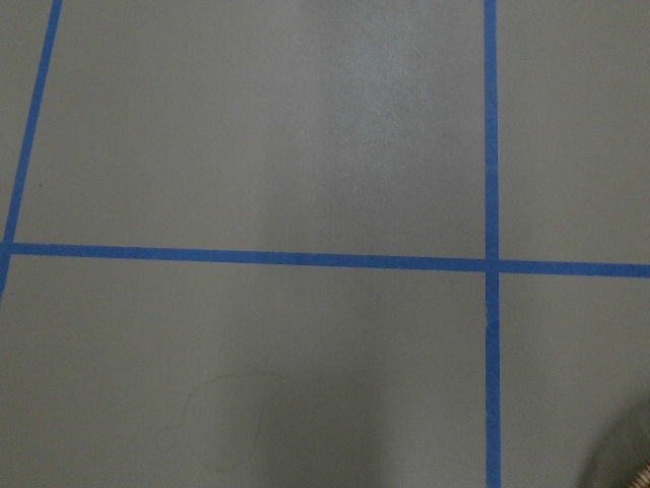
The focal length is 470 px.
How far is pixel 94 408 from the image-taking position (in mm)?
366

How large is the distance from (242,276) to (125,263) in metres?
0.100

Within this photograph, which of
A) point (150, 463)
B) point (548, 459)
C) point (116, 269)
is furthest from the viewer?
point (116, 269)

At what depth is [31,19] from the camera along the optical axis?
444 millimetres

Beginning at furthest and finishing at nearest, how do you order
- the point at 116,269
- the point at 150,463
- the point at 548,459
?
the point at 116,269
the point at 150,463
the point at 548,459

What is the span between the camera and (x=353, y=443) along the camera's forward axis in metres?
0.342

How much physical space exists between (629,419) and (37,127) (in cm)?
53.3

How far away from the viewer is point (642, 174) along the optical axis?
360mm

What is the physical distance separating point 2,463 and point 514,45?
53.2 centimetres

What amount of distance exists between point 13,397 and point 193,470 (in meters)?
0.160

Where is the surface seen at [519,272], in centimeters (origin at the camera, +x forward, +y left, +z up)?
(35.5, -14.7, -2.3)

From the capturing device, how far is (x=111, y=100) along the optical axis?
0.418m

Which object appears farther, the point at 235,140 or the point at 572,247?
the point at 235,140

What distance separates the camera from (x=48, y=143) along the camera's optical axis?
0.416m

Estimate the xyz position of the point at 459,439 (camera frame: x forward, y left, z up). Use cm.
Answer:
(33.6, -9.6, -14.2)

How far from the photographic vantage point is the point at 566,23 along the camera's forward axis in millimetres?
390

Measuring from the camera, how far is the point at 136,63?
1.388ft

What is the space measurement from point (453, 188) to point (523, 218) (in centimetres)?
5.8

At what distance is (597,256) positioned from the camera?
351mm

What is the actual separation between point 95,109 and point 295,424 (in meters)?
0.321

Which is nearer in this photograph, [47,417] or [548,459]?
[548,459]

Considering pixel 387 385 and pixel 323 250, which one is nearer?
pixel 387 385

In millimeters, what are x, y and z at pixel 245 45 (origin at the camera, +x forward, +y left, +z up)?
(416, 71, 175)
